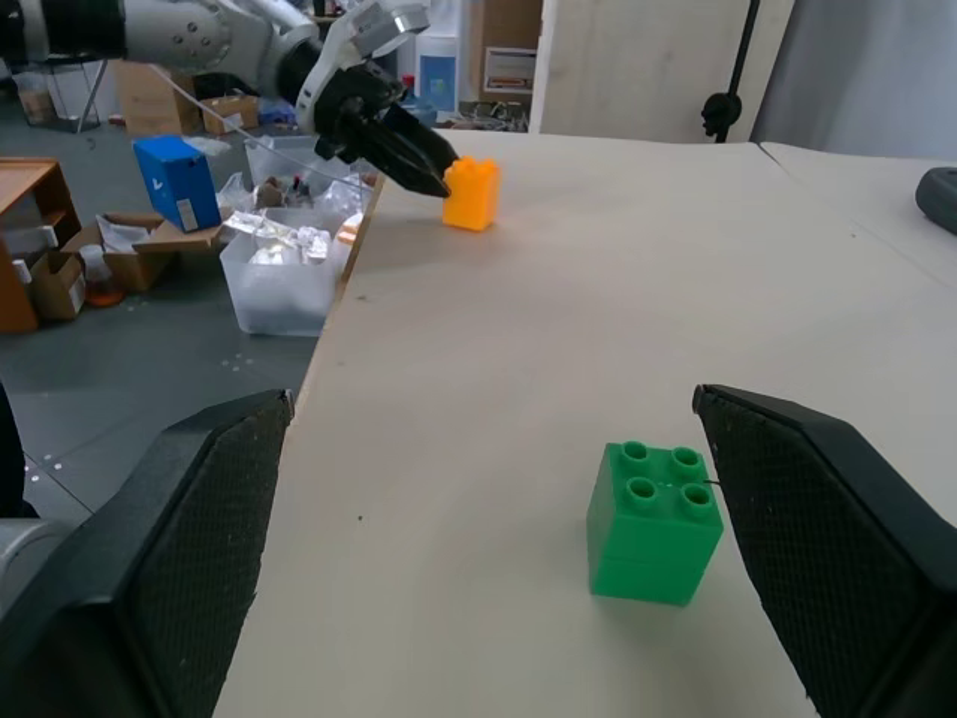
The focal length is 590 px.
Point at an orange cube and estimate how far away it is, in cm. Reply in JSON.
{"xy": [471, 195], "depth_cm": 40.7}
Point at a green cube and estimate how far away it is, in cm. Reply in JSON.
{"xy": [654, 522], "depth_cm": 17.0}
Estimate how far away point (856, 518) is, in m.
0.064
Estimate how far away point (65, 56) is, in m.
0.348
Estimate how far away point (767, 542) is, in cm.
8.1
